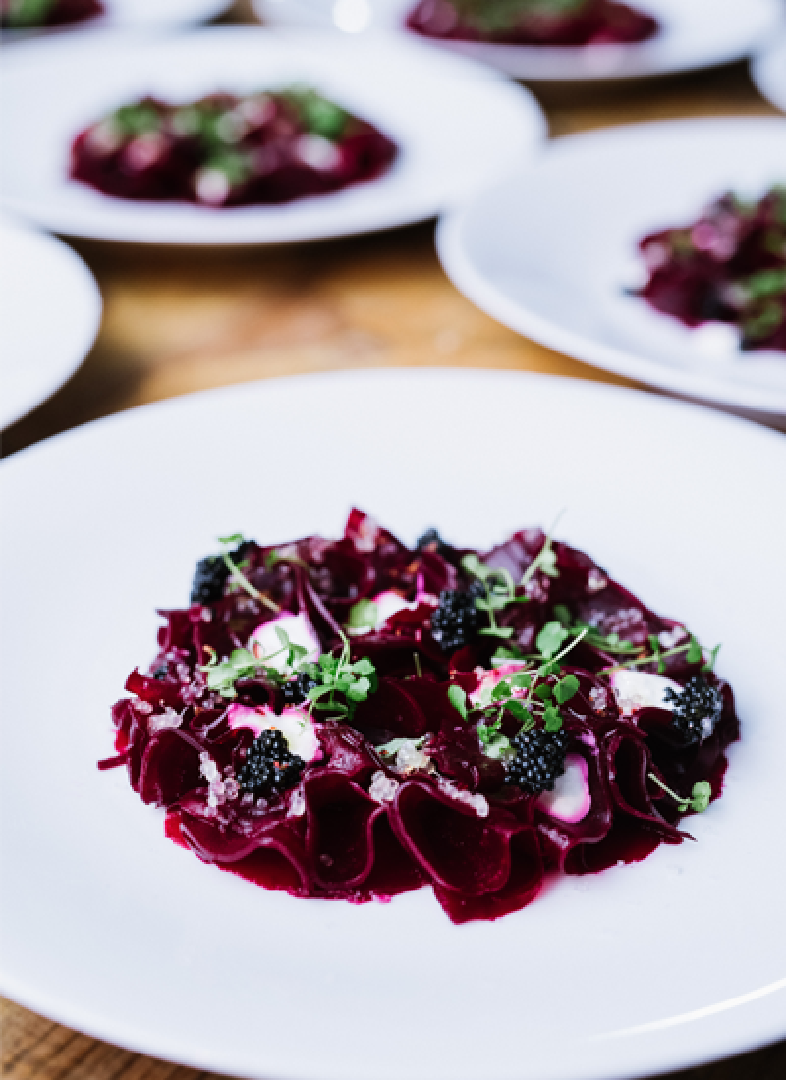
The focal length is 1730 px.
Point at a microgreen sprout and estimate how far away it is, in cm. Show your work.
Position in the image: (631, 648)
Edges: (545, 627), (714, 664)
Span in pixels = √((714 - 545)² + (664 - 627)²) = 173 px
True span ≈ 3.7 cm
Depth = focal length × true span / span in pixels = 1730 × 3.7 / 173 = 37.0 cm
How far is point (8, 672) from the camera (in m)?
0.36
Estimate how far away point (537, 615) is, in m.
0.38
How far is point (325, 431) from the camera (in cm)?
45.5
